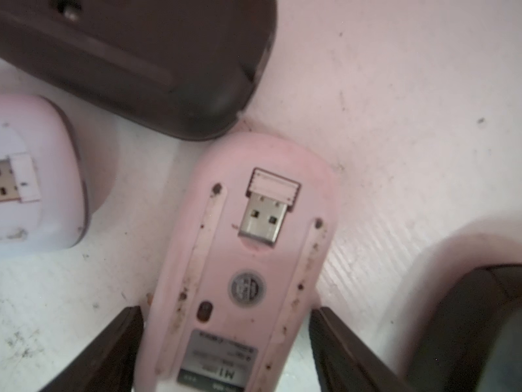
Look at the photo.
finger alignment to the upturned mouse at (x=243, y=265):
0.4 cm to the right, 3.6 cm up
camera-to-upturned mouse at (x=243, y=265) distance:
7.3 cm
